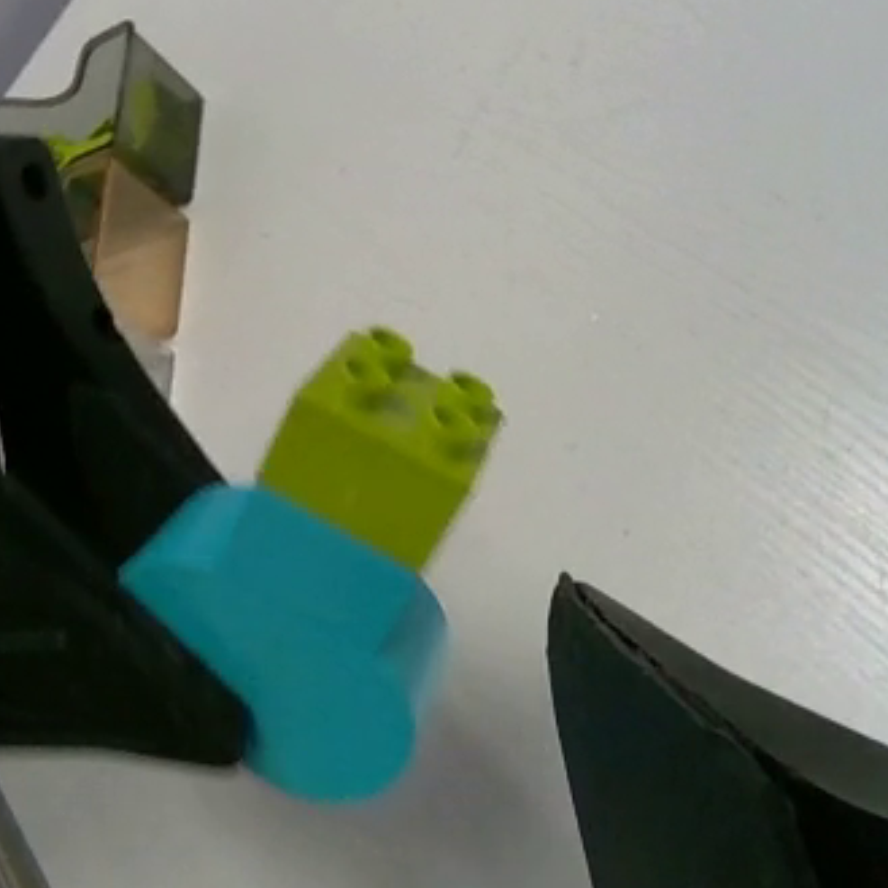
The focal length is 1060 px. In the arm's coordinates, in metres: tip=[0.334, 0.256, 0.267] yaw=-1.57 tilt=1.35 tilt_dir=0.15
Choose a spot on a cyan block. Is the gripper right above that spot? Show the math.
Cyan block: pixel (303, 619)
Going straight down, the gripper lands at: (374, 651)
Error right in the image ≈ -0.009 m
Error up in the image ≈ 0.005 m
Image right, in the arm's axes = (cos(yaw), sin(yaw)) = (cos(-1.57), sin(-1.57)) = (0.001, -1.000)
Image up, in the arm's axes = (-sin(yaw), cos(yaw)) = (1.000, 0.001)
Move = error right × image right + error up × image up = -0.009 × (0.001, -1.000) + 0.005 × (1.000, 0.001) = (0.005, 0.009) m
Goal = tip + move = (0.334, 0.256) + (0.005, 0.009) = (0.339, 0.265) m
Distance to move = √(0.005² + 0.009²) = 0.010 m
Lined up (within 0.02 m)? 0.010 < 0.02, so yes
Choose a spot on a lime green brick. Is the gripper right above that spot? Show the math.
Lime green brick: pixel (381, 441)
Going straight down, the gripper lands at: (374, 651)
Error right in the image ≈ 0.015 m
Error up in the image ≈ 0.025 m
Image right, in the arm's axes = (cos(yaw), sin(yaw)) = (cos(-1.57), sin(-1.57)) = (0.001, -1.000)
Image up, in the arm's axes = (-sin(yaw), cos(yaw)) = (1.000, 0.001)
Move = error right × image right + error up × image up = 0.015 × (0.001, -1.000) + 0.025 × (1.000, 0.001) = (0.025, -0.015) m
Goal = tip + move = (0.334, 0.256) + (0.025, -0.015) = (0.359, 0.241) m
Distance to move = √(0.025² + (-0.015)²) = 0.029 m
Lined up (within 0.02 m)? 0.029 ≥ 0.02, so no
